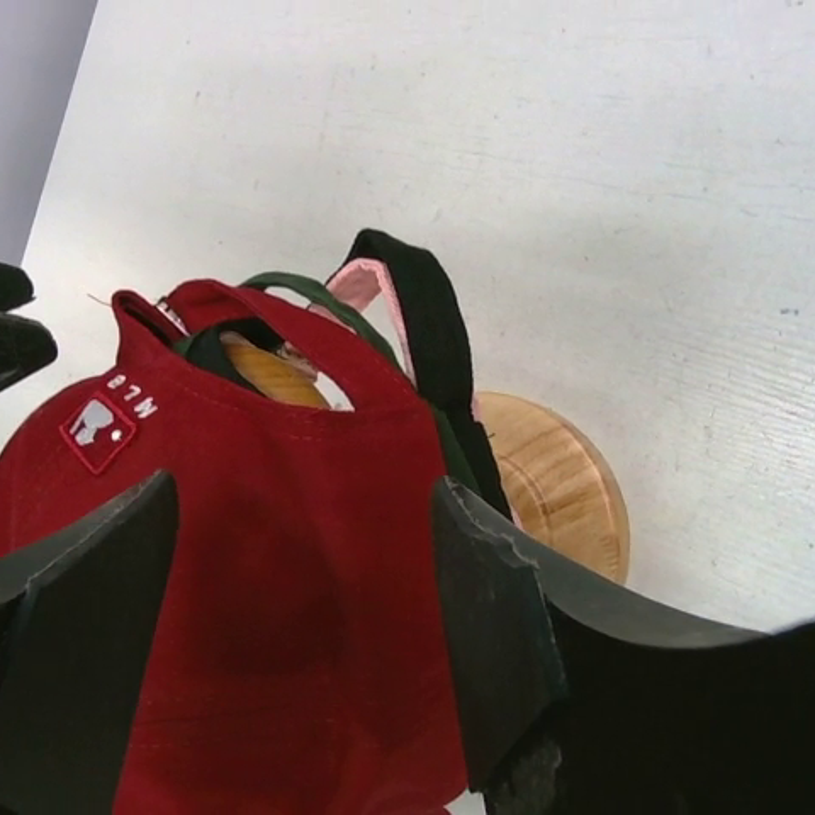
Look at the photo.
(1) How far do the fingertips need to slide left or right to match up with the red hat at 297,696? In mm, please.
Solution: Left: 1 millimetre.
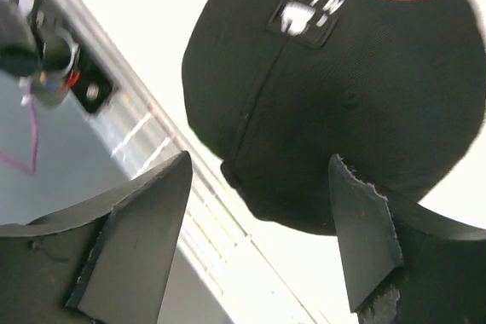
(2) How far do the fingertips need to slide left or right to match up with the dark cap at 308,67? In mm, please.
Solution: Right: 22 millimetres.
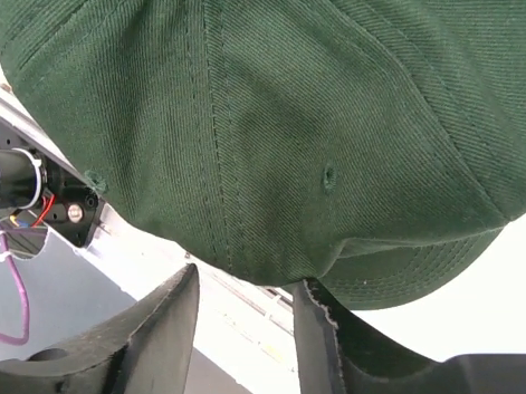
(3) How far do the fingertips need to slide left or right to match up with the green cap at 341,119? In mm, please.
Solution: Right: 24 millimetres.
